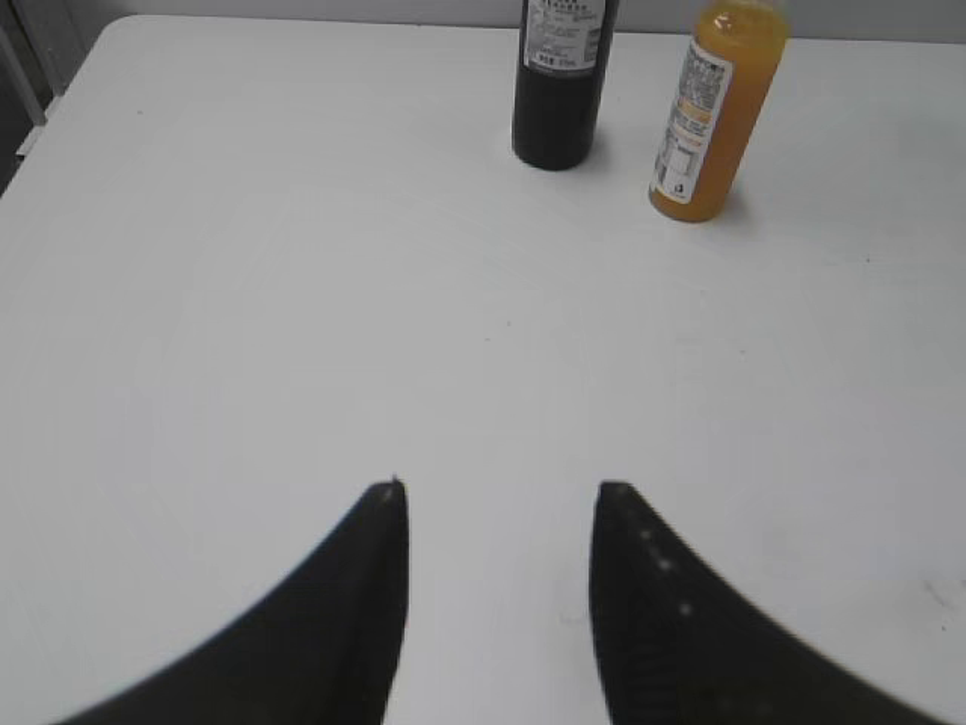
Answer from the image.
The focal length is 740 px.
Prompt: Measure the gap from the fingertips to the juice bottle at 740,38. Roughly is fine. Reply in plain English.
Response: About 385 mm from the juice bottle at 740,38.

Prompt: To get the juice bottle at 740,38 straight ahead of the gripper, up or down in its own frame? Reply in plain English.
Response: Go up.

